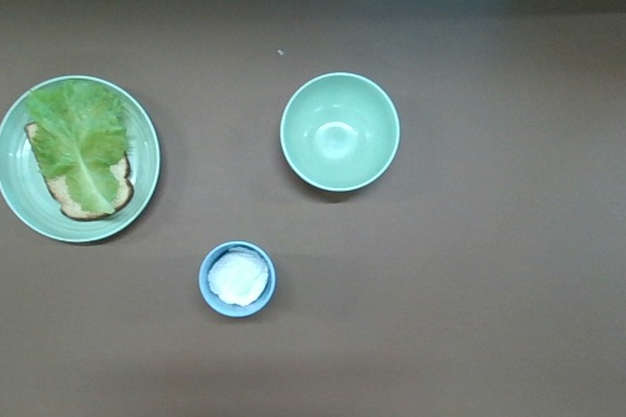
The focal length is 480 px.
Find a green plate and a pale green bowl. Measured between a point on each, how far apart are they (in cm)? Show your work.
Green plate: pixel (20, 182), depth ≈ 58.7 cm
Pale green bowl: pixel (339, 127), depth ≈ 58.8 cm
Difference in the image plane ≈ 39.5 cm
Depth difference = 58.8 - 58.7 = 0.1 cm
Distance = √(difference in the image plane² + depth difference²) = √(39.5² + 0.1²) = 39.5 cm
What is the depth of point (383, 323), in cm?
60.8
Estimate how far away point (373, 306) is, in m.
0.607
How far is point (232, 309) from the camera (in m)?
0.559
